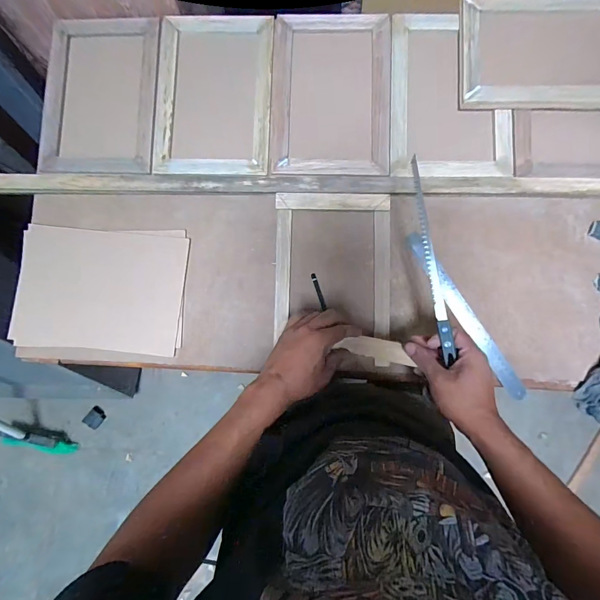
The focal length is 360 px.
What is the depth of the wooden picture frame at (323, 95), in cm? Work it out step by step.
Edges: (330, 15), (330, 175)
Physical span ≈ 28.6 cm
Span in pixels = 175 − 15 = 160 px
Depth = focal length × physical span / span in pixels = 360 × 28.6 / 160 = 64.3 cm
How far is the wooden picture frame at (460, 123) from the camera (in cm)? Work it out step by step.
Edges: (452, 13), (452, 176)
Physical span ≈ 28.1 cm
Span in pixels = 176 − 13 = 163 px
Depth = focal length × physical span / span in pixels = 360 × 28.1 / 163 = 62.1 cm
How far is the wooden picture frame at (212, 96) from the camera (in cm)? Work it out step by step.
Edges: (212, 16), (212, 175)
Physical span ≈ 28.7 cm
Span in pixels = 175 − 16 = 159 px
Depth = focal length × physical span / span in pixels = 360 × 28.7 / 159 = 65.0 cm
